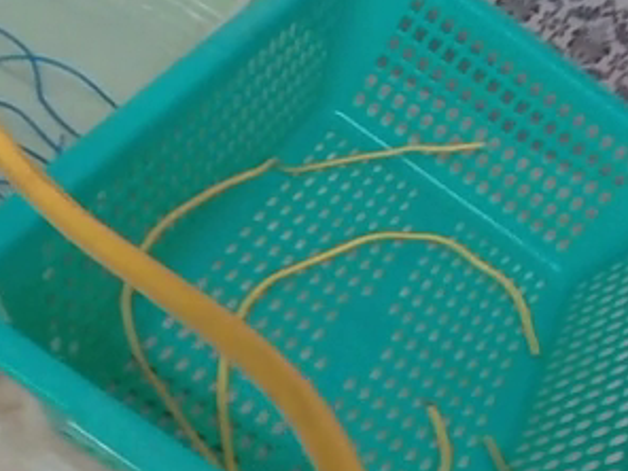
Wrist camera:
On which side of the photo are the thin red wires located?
Left side, but they are blue.
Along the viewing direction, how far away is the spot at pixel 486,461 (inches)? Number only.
16.4
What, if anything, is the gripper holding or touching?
No gripper fingers or jaws are visible in the photo, so nothing can be seen being held or touched.
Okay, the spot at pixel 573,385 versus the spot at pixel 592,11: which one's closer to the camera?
spot at pixel 573,385
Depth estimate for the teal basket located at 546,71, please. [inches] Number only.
19.2
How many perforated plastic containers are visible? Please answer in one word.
One
